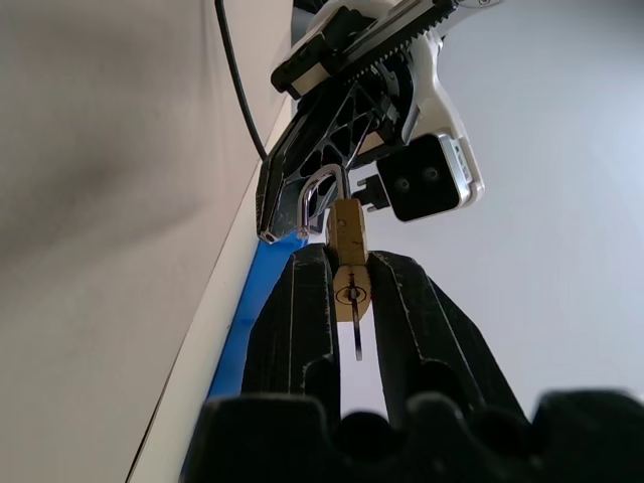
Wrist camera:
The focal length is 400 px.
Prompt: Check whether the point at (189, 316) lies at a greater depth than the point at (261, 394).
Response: yep

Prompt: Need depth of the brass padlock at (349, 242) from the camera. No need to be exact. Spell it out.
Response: four inches

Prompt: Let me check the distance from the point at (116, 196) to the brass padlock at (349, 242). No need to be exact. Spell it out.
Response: five inches

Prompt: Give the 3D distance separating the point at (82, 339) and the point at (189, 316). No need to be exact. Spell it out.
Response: five inches

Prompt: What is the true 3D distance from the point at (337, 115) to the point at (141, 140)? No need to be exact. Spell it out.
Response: five inches

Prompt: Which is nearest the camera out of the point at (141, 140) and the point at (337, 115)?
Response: the point at (337, 115)

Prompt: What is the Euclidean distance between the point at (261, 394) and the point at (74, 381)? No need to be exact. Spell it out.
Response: seven inches

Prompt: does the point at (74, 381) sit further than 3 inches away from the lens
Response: yep

